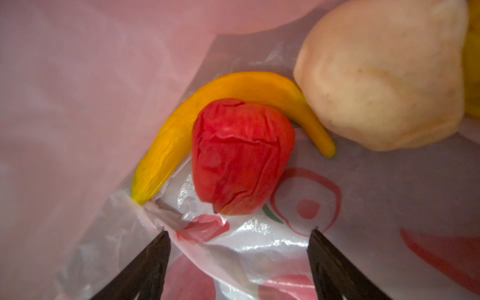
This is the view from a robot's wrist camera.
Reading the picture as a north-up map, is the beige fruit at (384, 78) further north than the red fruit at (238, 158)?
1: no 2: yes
2

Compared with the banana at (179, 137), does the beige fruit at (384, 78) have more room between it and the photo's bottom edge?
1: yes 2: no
1

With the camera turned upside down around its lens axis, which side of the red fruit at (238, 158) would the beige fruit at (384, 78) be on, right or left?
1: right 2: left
2

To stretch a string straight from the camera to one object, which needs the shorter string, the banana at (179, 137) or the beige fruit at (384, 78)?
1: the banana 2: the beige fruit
2

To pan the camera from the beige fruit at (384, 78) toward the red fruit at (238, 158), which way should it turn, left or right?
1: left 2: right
1

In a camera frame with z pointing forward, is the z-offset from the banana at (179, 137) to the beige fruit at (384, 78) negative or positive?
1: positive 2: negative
2

